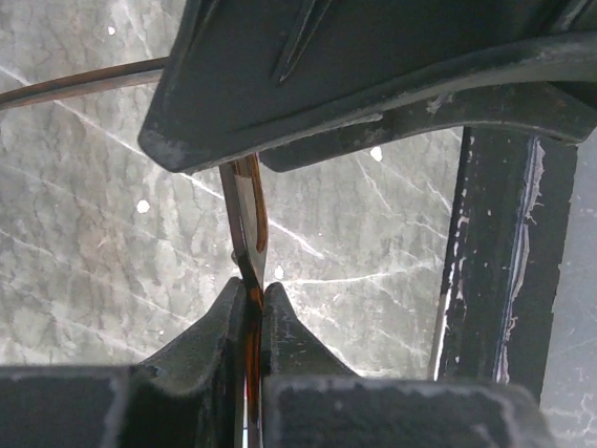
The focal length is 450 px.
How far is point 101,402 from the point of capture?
0.104ft

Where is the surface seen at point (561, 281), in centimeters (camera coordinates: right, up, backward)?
(22.6, -5.0, -39.7)

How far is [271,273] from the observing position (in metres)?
0.293

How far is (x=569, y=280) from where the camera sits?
0.401m

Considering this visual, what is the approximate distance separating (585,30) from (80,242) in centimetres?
24.5

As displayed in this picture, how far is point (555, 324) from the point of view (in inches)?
15.66

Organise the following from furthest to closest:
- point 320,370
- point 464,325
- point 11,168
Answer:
point 464,325 → point 11,168 → point 320,370

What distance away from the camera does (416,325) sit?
343 millimetres

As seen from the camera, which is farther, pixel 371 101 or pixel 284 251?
pixel 284 251

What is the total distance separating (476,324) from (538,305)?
0.214 ft

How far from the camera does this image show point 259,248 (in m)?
0.140

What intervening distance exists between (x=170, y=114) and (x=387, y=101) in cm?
4.7

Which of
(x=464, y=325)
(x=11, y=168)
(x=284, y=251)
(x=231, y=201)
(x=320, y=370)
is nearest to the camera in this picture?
(x=320, y=370)

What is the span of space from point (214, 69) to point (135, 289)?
0.196 metres

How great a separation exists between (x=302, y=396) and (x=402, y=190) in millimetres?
307

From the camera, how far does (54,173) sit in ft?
0.784

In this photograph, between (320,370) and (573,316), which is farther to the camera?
(573,316)

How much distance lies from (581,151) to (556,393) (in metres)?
0.213

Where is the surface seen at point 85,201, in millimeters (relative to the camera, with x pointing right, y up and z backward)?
(-119, 12, -246)

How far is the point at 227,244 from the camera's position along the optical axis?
0.920 ft

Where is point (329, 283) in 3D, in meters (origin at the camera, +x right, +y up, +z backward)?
(0.021, -0.041, -0.311)

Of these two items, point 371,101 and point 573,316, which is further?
point 573,316

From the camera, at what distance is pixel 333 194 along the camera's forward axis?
307 mm
